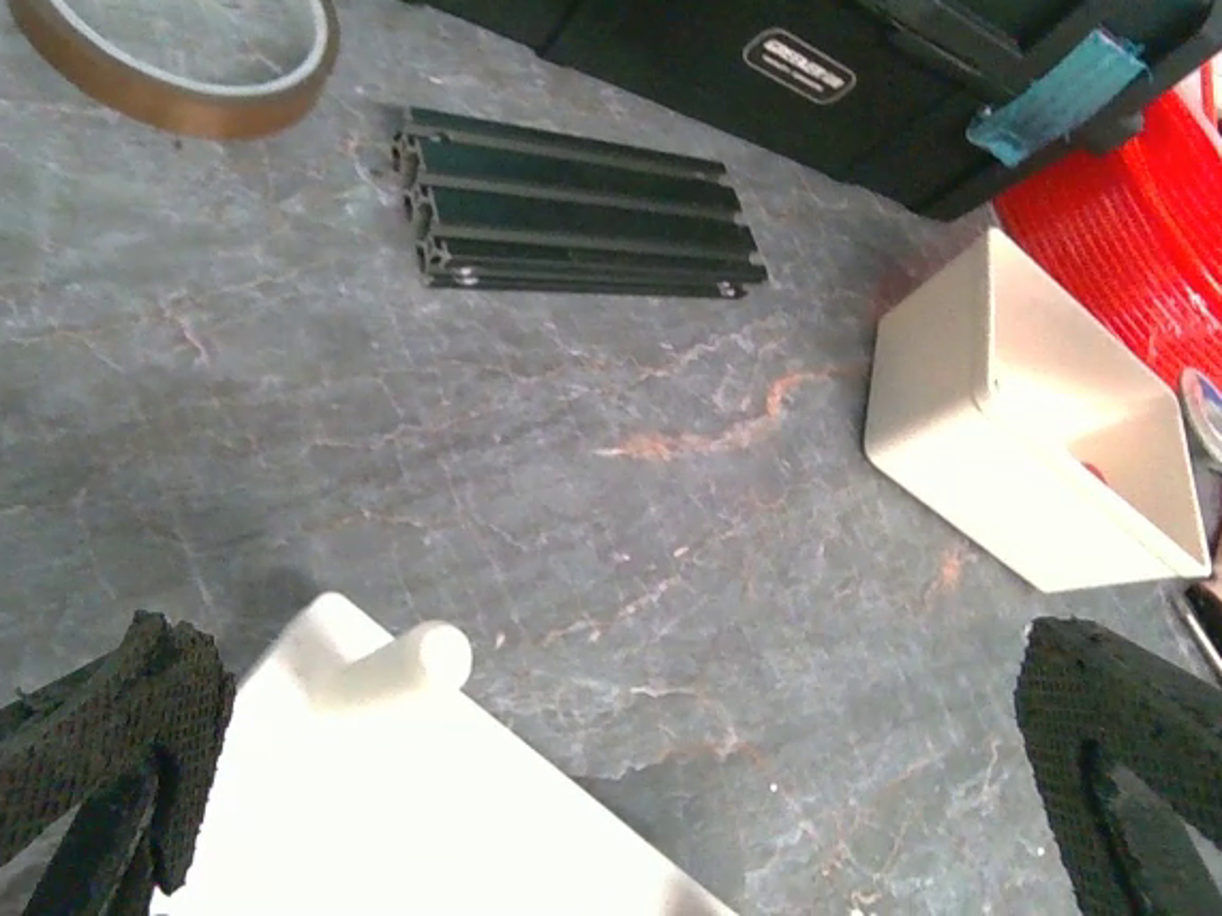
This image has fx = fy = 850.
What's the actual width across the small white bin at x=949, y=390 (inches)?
7 in.
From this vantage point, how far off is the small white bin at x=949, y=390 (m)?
0.34 m.
